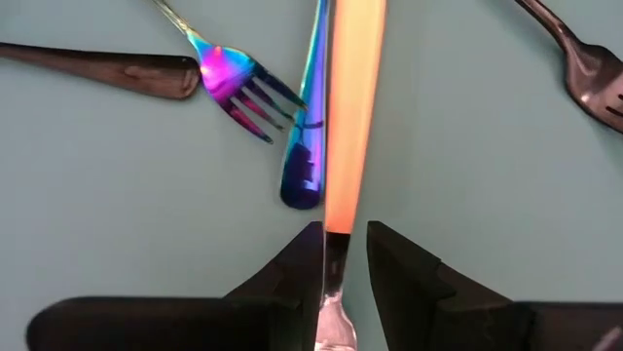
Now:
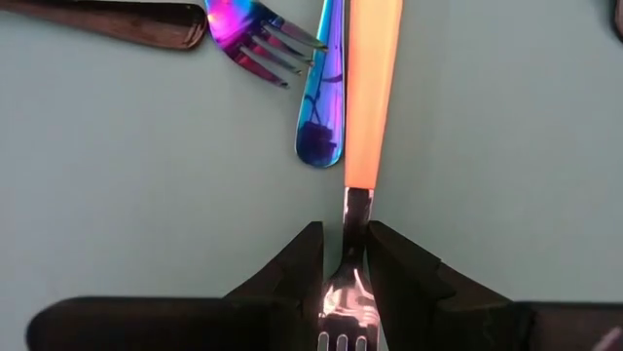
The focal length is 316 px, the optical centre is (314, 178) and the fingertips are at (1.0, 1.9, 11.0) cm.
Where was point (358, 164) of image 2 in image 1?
[338, 205]
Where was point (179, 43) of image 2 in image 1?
[174, 93]
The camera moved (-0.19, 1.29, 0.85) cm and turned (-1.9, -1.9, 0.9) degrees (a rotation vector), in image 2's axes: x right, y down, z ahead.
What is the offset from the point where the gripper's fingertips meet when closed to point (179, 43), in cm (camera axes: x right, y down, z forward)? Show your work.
Match in image 1: (174, 93)
Lens distortion: small
With the camera's turn undone = (174, 93) rotated by (1.9, 1.9, -0.9) degrees = (184, 85)
Shift in y = 85 - 43 = 42 px
Pixels from centre = 85 - 178 = -93 px
Depth = (focal length * move down - pixels from centre * move ahead) / shift = (316 * 1.29 - (-93) * 0.85) / 42 = (407.64 - (-79.05)) / 42 = 486.69 / 42 = 11.6 cm
Right of the camera = (x - centre x) * depth / focal length = (179 - 314) * 11.6 / 316 = -5.0 cm
Down from the camera = (y - centre y) * depth / focal length = (43 - 178) * 11.6 / 316 = -5.0 cm
From the fingertips = (right, down, depth) - fingertips = (-5.0, -5.0, 11.6) - (1.0, 1.9, 11.0) = (-6.0, -6.9, 0.6) cm
Would the fingertips close on that exact spot? no
